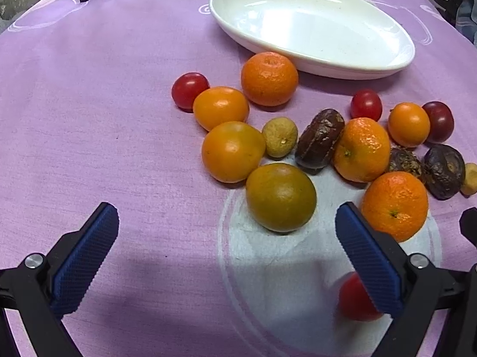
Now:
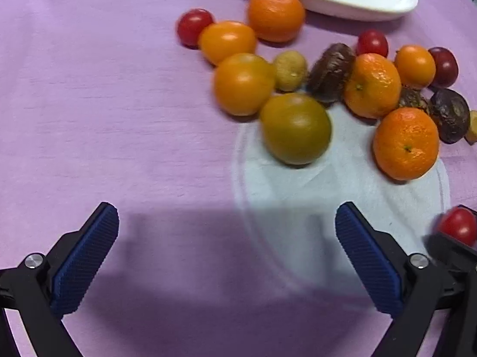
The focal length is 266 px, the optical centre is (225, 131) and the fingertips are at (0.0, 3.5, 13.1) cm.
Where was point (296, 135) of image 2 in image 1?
[279, 206]
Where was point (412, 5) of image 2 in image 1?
[408, 58]
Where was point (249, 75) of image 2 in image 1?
[236, 145]
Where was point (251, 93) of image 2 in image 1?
[237, 163]
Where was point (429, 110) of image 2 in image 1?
[421, 170]
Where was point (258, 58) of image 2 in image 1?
[248, 127]
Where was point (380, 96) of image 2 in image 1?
[368, 162]
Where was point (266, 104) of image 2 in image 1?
[253, 174]
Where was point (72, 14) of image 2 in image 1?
[74, 66]
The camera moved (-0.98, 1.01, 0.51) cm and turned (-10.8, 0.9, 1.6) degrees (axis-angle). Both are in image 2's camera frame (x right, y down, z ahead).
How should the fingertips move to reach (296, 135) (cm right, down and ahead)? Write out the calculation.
In image 1: (279, 206)
Lens distortion: small
With the camera's turn undone = (279, 206) rotated by (10.8, -0.9, -1.6) degrees = (274, 152)
Disparity in x = 274 − 296 = -22 px
Pixels from centre = 274 − 225 = 49 px
Depth = (focal length × move right − pixels from centre × move ahead) ÷ disparity = (266 × (-0.98) − 49 × 0.51) ÷ (-22) = (-260.68 − 24.99) ÷ (-22) = -285.67 ÷ (-22) = 13.0 cm
Right of the camera = (x − centre x) × depth ÷ focal length = (296 − 225) × 13.0 ÷ 266 = 3.5 cm
Down from the camera = (y − centre y) × depth ÷ focal length = (135 − 131) × 13.0 ÷ 266 = 0.2 cm
Offset = (right, down, depth) − fingertips = (3.5, 0.2, 13.0) − (0.0, 3.5, 13.1) = (3.5, -3.3, -0.1) cm
Between the fingers? no
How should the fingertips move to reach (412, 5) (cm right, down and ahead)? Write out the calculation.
In image 1: (408, 58)
Lens distortion: too large to triangulate
Depth ≈ 20.3 cm
Right of the camera ≈ 19.5 cm
Down from the camera ≈ -13.2 cm
Offset = (right, down, depth) − fingertips = (19.5, -13.2, 20.3) − (0.0, 3.5, 13.1) = (19.5, -16.7, 7.2) cm
Between the fingers? no
